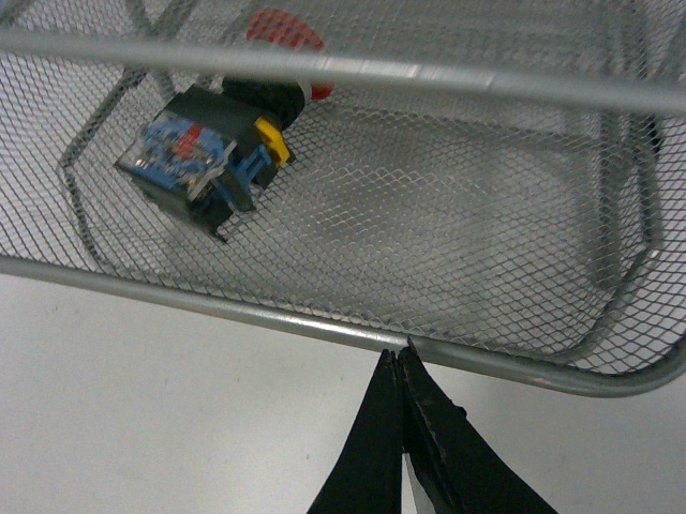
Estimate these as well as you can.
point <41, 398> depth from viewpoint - 21 cm
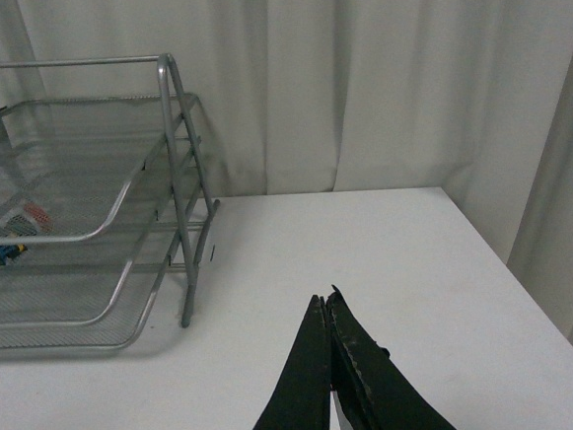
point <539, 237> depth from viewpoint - 70 cm
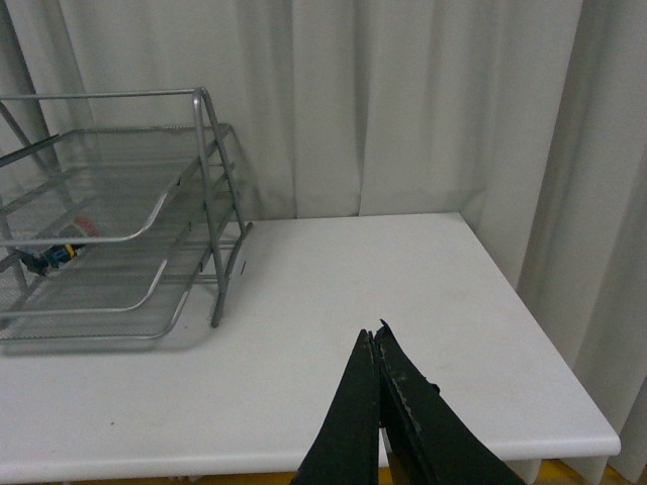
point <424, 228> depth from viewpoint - 72 cm
